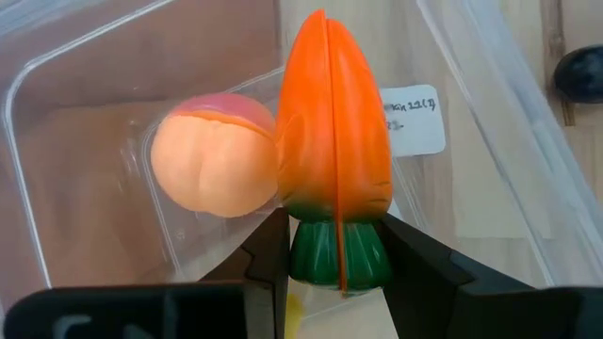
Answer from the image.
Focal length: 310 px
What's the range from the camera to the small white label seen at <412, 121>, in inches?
6.0in.

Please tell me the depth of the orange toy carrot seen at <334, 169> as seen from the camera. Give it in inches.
3.3in.

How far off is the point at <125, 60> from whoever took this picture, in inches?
6.9in.

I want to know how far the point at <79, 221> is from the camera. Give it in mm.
158mm.

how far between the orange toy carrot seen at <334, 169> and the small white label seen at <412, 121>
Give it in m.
0.087m.

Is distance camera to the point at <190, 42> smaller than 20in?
Yes.

